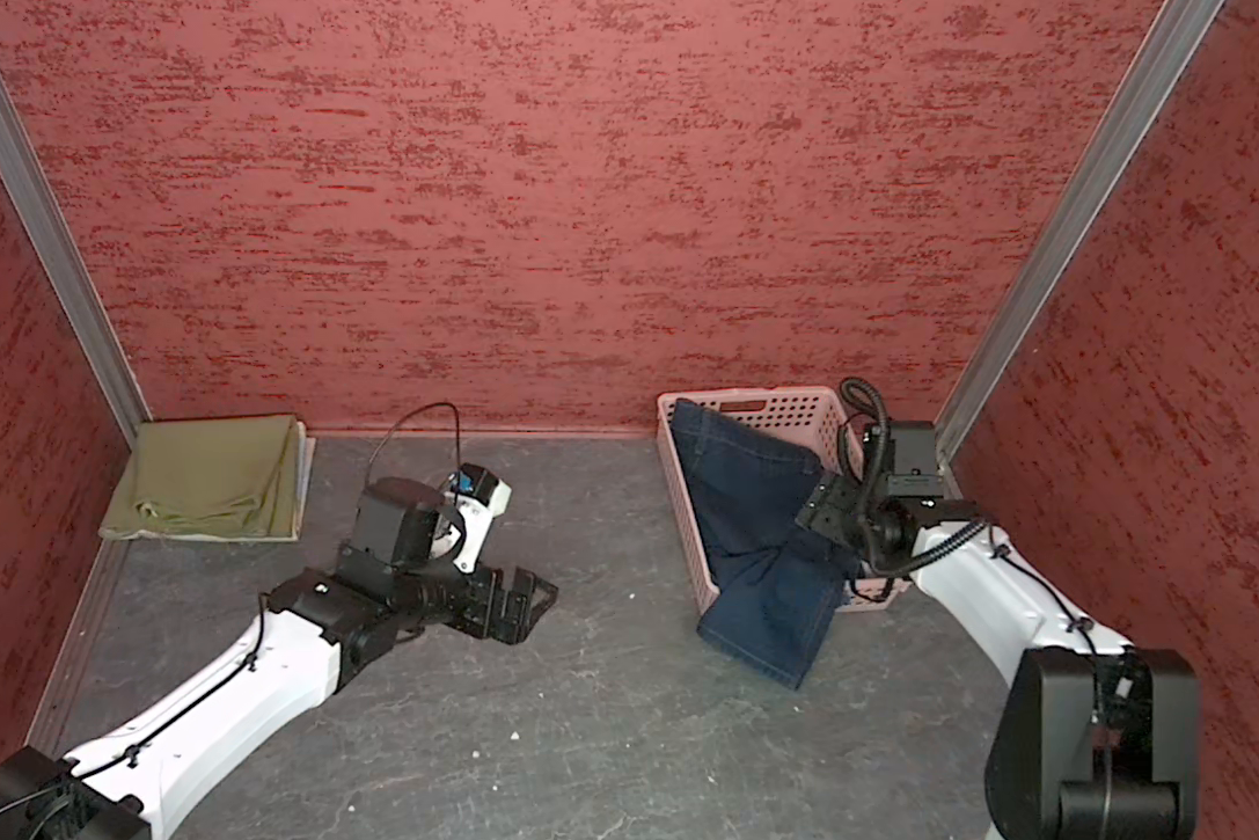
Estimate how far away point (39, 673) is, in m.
1.02
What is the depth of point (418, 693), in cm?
97.4
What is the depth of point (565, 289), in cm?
106.3
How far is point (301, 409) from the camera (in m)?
1.24
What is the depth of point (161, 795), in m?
0.45
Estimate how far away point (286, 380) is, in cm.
119.3
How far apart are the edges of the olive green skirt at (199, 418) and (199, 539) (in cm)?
20.5
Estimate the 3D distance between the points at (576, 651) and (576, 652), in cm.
0.1
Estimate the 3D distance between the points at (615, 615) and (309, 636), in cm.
54.2
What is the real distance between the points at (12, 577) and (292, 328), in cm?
45.6
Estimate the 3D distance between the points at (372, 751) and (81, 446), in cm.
57.7
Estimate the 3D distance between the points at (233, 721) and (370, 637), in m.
0.13
